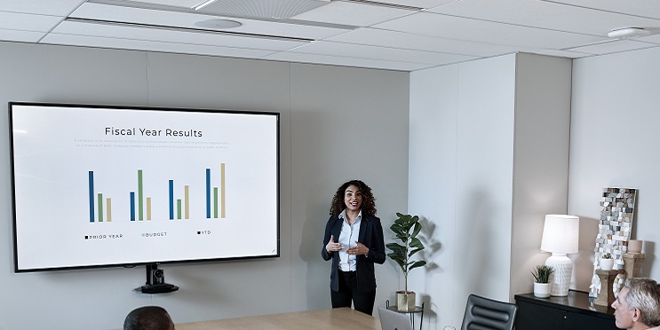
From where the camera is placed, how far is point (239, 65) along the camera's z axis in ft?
19.8

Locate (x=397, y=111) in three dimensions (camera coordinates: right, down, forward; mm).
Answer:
(651, -518, 6815)

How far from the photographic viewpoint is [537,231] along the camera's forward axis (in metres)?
5.77

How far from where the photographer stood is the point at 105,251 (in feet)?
17.7

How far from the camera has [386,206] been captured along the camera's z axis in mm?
6763

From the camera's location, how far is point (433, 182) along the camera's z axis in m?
6.55

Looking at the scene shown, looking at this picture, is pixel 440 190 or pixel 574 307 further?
pixel 440 190

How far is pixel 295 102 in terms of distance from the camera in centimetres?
629

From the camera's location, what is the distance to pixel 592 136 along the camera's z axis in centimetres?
571

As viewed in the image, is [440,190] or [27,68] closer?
[27,68]

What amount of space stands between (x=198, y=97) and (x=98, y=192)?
1144 mm

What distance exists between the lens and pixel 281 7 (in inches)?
158

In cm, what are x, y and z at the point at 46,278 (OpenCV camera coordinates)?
(-216, 86, 532)

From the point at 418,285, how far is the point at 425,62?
2103 millimetres

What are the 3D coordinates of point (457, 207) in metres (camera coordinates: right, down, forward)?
(1.12, 0.37, 6.21)

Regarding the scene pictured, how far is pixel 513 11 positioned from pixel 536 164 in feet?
6.62

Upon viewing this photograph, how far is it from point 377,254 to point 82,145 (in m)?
2.50

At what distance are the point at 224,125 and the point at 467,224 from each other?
2.24 meters

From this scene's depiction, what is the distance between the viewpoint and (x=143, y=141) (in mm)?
5493

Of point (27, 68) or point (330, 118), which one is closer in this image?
point (27, 68)

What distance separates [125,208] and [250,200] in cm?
105
